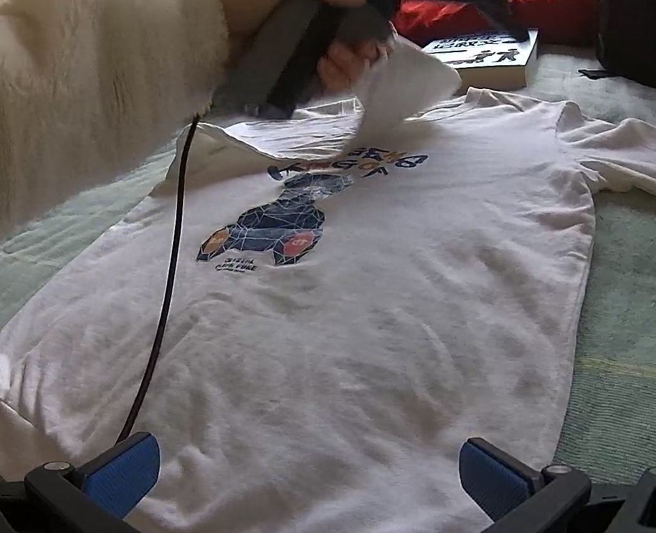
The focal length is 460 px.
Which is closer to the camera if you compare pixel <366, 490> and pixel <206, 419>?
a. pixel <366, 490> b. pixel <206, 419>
a
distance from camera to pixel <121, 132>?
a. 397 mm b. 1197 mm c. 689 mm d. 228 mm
d
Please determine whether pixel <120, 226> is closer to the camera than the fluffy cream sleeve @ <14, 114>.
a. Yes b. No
b
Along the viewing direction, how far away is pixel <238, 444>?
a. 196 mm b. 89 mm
a
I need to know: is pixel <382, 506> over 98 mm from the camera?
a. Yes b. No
a
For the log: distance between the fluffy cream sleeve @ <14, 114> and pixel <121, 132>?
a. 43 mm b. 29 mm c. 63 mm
c
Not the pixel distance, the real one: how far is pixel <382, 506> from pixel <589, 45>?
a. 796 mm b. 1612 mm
a
